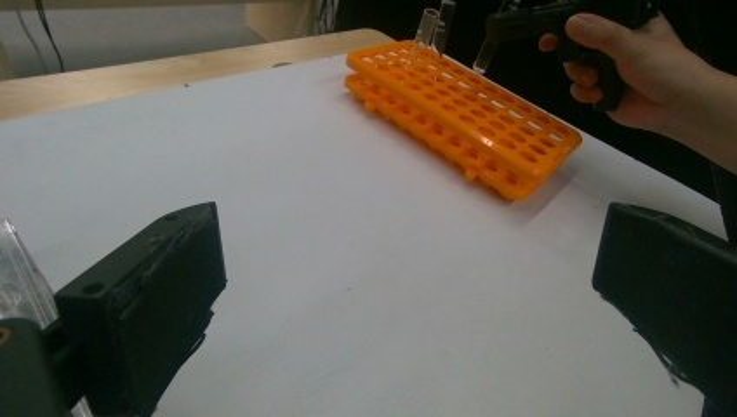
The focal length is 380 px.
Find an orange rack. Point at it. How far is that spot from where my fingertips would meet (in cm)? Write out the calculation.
Where the fingertips would meet: pixel (401, 215), depth ~ 11.2 cm
Orange rack: pixel (494, 134), depth ~ 35.4 cm
Forward = object depth - fingertip depth = 35.4 - 11.2 = 24.2 cm
Right of the fingertips ~ 10.9 cm
Down from the fingertips ~ -7.2 cm
Total distance = sqrt(forward**2 + right**2 + down**2) = sqrt(24.2**2 + 10.9**2 + (-7.2)**2) = 27.5 cm
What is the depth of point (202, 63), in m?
0.47
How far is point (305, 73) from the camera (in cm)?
46.2
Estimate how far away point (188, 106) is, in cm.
36.3
